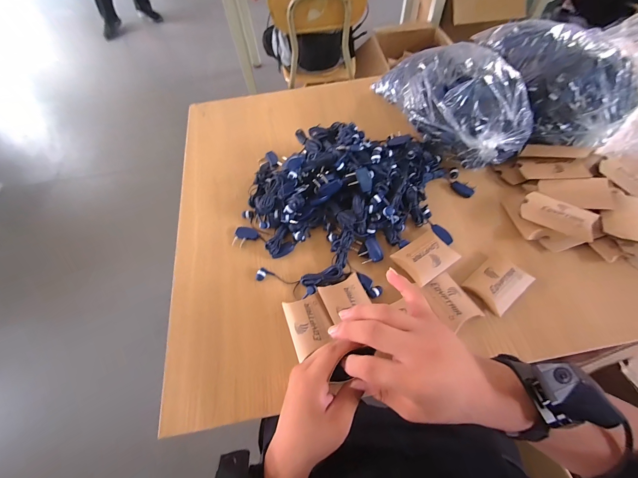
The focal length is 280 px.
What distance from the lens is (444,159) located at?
478mm

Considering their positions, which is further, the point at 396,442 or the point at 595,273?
the point at 396,442

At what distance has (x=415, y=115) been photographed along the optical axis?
465mm

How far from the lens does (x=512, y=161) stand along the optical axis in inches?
18.16

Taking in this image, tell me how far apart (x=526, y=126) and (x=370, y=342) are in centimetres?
42.2

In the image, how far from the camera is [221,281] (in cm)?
39.1

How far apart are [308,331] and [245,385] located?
3.77 inches

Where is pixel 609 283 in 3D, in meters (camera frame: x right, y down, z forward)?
(0.381, 0.058, 0.370)

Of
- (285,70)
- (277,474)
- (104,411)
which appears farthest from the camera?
(285,70)

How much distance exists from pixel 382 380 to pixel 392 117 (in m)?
0.493

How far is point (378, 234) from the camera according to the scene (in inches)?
16.50

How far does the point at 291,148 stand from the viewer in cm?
53.1

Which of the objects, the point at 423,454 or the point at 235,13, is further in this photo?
the point at 235,13

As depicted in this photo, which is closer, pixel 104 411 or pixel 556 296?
pixel 556 296

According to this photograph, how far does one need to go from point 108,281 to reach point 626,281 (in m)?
1.627

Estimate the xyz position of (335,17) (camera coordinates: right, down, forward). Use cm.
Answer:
(6.2, -82.7, 105.2)

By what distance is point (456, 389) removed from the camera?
0.221 metres

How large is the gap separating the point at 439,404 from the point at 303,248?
0.257 m

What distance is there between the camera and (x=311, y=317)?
346 millimetres

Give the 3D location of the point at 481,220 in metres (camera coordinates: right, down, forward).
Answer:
(0.246, -0.028, 0.428)

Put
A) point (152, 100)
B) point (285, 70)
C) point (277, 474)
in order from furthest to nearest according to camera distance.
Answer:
point (152, 100) → point (285, 70) → point (277, 474)

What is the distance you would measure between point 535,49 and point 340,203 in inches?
16.03

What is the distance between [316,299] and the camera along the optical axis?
1.171 ft
